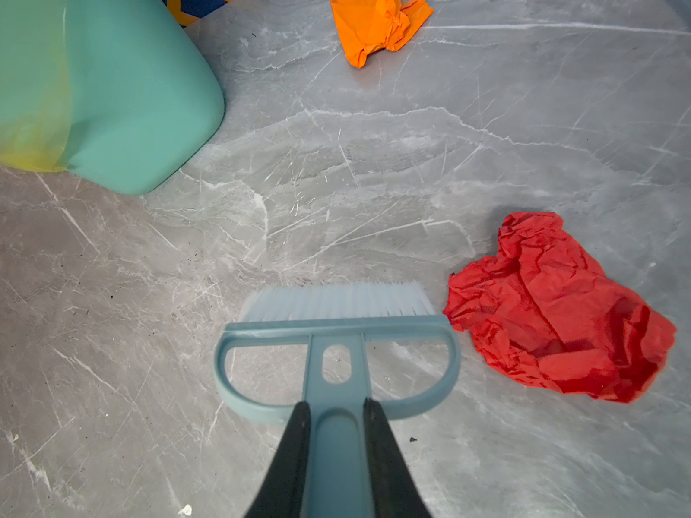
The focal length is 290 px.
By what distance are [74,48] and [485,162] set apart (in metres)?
0.331

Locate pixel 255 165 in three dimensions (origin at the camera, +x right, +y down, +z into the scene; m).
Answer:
(-0.101, -0.097, 0.317)

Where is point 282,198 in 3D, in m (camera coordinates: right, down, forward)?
(-0.065, -0.058, 0.294)

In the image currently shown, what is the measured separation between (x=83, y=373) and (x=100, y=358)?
0.026 metres

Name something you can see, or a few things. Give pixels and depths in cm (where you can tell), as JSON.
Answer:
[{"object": "red scrap", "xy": [561, 309], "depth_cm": 18.3}, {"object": "brush", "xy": [337, 304]}]

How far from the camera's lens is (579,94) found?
0.232 metres

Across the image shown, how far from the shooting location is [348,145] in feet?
0.940

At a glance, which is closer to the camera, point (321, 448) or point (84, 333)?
point (321, 448)

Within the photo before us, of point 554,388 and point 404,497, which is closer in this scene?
point 404,497

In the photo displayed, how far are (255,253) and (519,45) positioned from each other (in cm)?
30.1

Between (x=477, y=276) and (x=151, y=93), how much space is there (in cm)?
33.1

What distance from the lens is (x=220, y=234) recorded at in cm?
30.6

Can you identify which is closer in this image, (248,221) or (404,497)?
(404,497)

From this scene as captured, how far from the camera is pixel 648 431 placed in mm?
174

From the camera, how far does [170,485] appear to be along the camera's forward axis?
250 millimetres

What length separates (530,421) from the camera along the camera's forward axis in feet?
0.624

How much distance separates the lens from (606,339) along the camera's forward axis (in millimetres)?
179

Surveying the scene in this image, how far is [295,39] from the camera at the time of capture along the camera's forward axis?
351 millimetres
